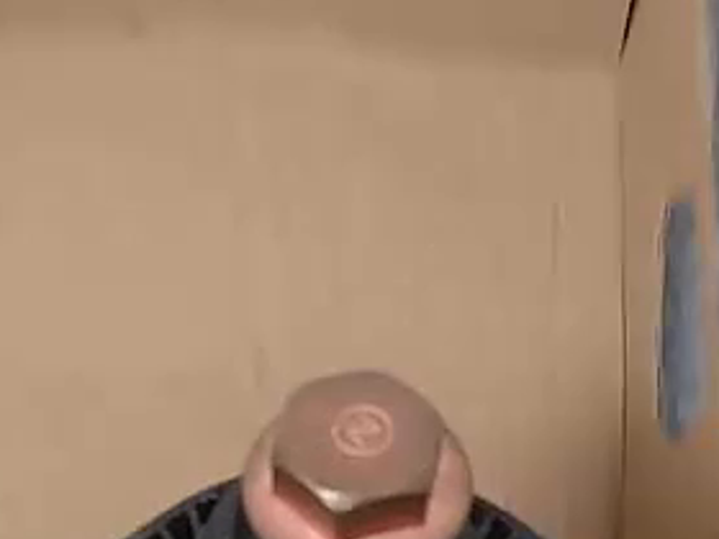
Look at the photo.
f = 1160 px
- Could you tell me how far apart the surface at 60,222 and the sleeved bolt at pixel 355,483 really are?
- 17.0 cm
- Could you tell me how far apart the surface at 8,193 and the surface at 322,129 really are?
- 7.3 cm
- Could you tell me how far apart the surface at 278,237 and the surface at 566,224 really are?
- 6.5 cm
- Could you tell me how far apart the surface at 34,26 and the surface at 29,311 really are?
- 7.4 cm
